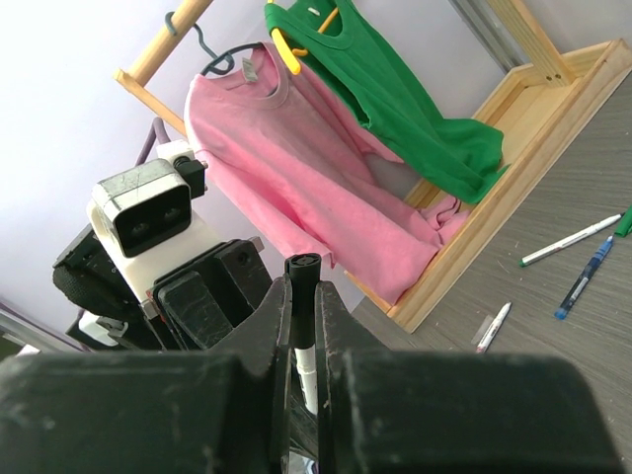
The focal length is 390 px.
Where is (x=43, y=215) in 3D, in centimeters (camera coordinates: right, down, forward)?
(-47.8, -4.6, 68.7)

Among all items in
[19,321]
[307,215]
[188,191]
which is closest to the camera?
[188,191]

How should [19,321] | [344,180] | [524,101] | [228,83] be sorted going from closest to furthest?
[228,83]
[344,180]
[19,321]
[524,101]

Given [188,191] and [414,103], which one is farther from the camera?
[414,103]

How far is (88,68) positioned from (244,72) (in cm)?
27.6

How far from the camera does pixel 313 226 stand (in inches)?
21.07

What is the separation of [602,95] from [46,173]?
936mm

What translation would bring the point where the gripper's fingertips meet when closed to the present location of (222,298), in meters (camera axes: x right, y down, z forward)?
(-0.047, 0.014, 0.068)

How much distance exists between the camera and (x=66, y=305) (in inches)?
28.88

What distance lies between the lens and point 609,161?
53.3cm

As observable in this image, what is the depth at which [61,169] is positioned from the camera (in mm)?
676

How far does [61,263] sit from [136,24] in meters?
0.562

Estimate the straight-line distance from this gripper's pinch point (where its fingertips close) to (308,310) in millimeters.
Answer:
12

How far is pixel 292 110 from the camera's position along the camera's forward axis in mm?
629

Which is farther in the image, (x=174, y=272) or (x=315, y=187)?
(x=315, y=187)

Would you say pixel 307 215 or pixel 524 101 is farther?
pixel 524 101

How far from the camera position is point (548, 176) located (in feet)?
1.988

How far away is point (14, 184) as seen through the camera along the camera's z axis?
0.664 m

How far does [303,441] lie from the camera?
185 millimetres

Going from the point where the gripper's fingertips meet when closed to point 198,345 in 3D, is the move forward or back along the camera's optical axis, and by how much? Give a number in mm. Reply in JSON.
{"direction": "forward", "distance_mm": 47}

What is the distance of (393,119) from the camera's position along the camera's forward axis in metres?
0.545

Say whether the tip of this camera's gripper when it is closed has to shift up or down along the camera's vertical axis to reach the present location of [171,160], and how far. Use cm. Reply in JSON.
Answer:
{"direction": "up", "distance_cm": 6.5}

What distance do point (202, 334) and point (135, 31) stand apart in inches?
25.66

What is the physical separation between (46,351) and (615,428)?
0.850 meters

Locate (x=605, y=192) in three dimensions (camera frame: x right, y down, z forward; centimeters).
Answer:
(39.1, -6.6, 50.8)

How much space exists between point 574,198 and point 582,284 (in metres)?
0.155

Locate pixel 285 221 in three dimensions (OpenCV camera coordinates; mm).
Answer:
(-31, -25, 493)
